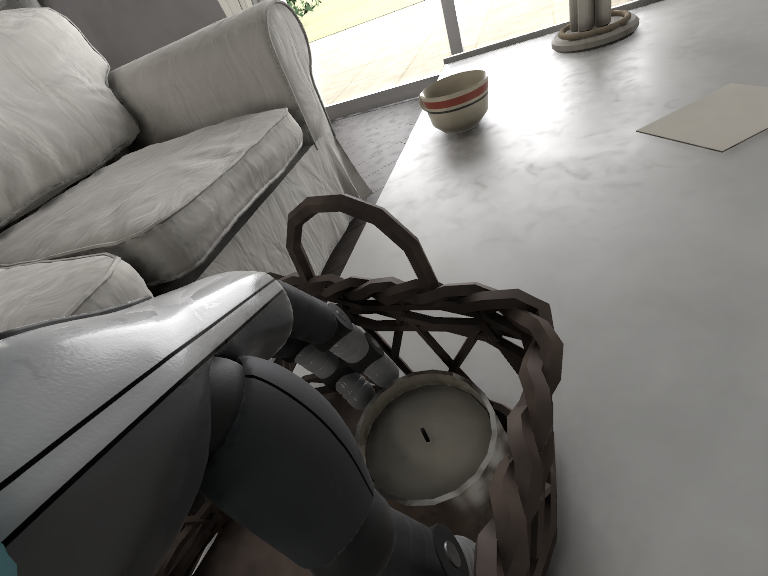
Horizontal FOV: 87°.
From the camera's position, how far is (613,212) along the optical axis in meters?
0.34

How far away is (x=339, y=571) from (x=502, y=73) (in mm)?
792

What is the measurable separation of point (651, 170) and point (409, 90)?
7.156ft

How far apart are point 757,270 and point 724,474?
0.470 ft

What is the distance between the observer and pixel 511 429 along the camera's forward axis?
0.380ft

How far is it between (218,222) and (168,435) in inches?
34.00

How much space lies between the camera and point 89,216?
85.2cm

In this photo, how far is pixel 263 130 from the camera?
101.9 cm

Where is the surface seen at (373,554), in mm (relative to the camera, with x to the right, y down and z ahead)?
(-2, 58, 89)

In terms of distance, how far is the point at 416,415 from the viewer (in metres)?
0.18

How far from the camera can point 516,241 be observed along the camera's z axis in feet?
1.15

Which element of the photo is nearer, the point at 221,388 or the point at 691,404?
the point at 221,388

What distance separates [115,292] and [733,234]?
29.73 inches

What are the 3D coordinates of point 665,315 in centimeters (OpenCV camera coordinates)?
(17.3, 1.7, 24.9)

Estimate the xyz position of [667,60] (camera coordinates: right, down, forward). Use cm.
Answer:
(37.0, -29.7, 52.8)

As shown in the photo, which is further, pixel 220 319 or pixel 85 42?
pixel 85 42

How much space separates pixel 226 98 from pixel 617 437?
133.6 cm

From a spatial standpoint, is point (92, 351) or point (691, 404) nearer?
point (92, 351)

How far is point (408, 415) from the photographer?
0.18 m

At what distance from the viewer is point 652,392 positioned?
0.22m

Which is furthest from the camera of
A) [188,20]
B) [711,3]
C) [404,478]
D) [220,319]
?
[188,20]

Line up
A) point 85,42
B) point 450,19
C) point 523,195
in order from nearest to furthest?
1. point 523,195
2. point 85,42
3. point 450,19

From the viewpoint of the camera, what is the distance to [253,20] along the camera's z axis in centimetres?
108.1
